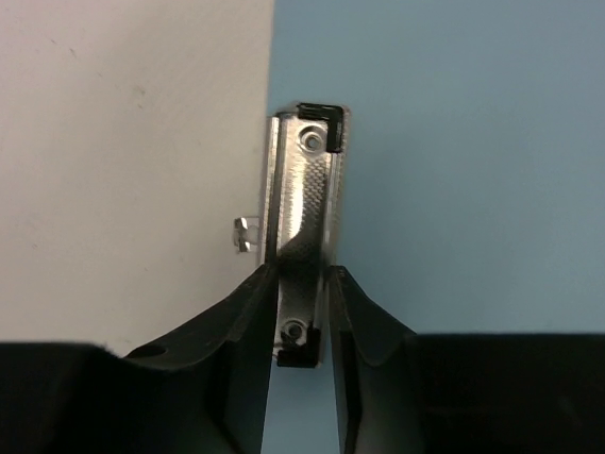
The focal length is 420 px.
Estimate the real-world distance between the blue board seen at 453,129 and point 95,103. (Unit: centimeters) Number only. 13.4
Do you think point 34,347 or the blue board seen at 453,129 is closer to the camera? point 34,347
In this picture, how far from the camera is the silver metal clip seen at 308,191? (Unit: centimeters) Number only. 14.0
Estimate how far from the lens point 95,103 is. (Unit: centimeters) Number only. 16.2
Which is closer: point 600,212, point 138,360? point 138,360
Work out how far the silver metal clip seen at 308,191 is from point 401,38. (Unit: centimeters) Number only. 6.0
Quick sanity check: point 401,38 more than 6 centimetres out from the camera? Yep.
